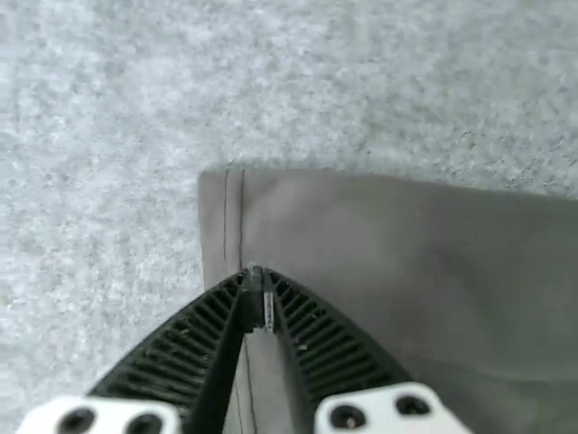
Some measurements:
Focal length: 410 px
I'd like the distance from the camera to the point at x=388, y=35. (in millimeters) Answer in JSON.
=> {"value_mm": 151}
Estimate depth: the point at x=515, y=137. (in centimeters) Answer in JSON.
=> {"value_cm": 16.6}
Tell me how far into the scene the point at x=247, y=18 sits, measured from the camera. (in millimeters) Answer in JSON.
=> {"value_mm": 153}
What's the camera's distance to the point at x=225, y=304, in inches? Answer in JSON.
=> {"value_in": 4.4}
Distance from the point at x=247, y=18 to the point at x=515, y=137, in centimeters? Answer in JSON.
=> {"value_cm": 11.5}
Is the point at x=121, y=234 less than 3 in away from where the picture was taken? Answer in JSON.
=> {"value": false}
